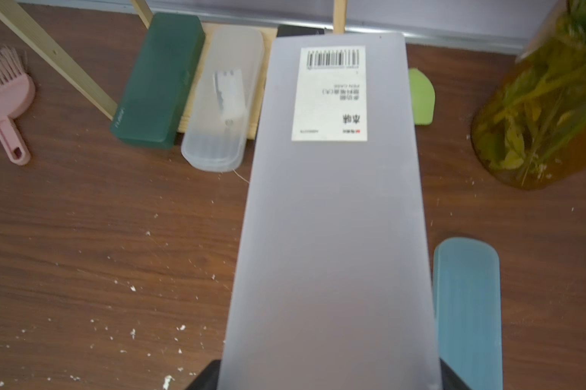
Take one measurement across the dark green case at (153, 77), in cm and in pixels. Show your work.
True span ≈ 8.9 cm
Opposite edges: (132, 71), (189, 89)
Span in pixels = √((189 − 132)² + (89 − 71)²) = 60 px
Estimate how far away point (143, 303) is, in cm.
32.3
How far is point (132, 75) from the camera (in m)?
0.372
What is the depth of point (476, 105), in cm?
41.0
